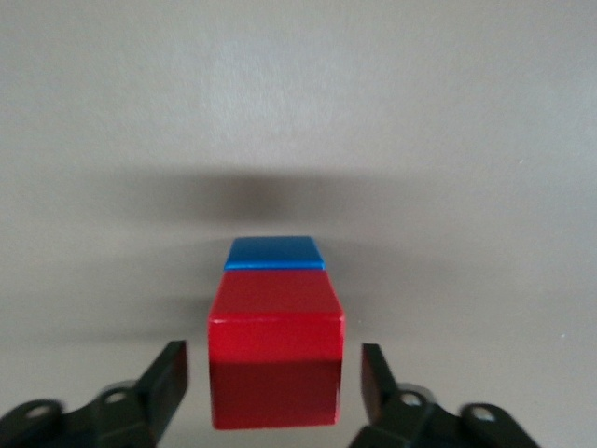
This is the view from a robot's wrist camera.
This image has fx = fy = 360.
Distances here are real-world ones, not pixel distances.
est. distance the spot at [320, 305] to the spot at [452, 133]	0.14 meters.
the spot at [452, 133] z-depth	0.22 meters.
the spot at [478, 267] camera range	0.24 meters.
measured distance the spot at [313, 411] to the spot at [63, 273]	0.17 meters.
